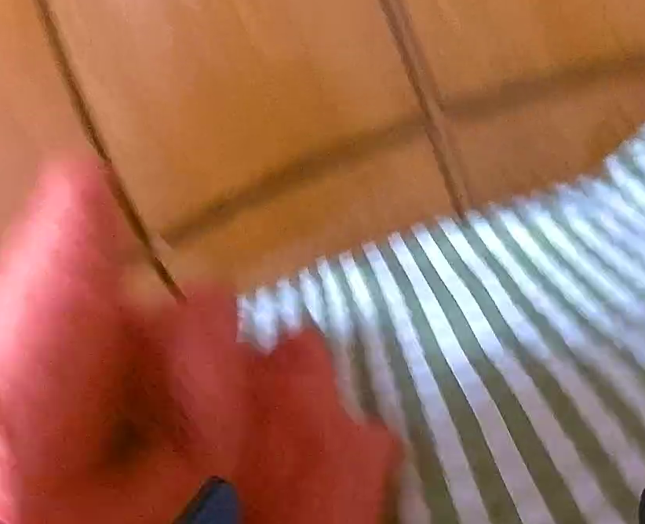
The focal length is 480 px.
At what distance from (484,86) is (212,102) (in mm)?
322

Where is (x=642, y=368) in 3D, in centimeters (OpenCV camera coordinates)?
(20.4, 6.4, 26.0)

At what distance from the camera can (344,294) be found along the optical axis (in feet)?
1.726

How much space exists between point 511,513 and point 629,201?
0.366m

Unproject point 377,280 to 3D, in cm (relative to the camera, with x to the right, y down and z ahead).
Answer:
(5.8, 2.0, 51.5)

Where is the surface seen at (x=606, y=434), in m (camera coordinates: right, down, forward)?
(0.160, 0.096, 0.232)

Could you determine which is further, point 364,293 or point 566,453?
point 364,293

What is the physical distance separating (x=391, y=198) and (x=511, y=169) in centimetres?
15.5

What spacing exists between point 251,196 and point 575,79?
430 mm

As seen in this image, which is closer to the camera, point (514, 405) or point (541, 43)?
point (514, 405)

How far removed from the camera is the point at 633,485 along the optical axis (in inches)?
7.59

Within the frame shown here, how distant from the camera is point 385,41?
1.736 ft

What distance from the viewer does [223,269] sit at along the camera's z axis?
0.630 meters

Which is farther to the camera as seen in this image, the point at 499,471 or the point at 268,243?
the point at 268,243

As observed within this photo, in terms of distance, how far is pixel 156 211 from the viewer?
60.2 centimetres

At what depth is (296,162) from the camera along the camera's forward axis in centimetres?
58.3

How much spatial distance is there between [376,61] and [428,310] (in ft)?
0.996

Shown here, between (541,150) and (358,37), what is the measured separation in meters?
0.269

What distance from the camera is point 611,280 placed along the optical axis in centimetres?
35.4

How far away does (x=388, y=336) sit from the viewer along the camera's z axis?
0.417m

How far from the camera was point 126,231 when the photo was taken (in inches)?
24.08
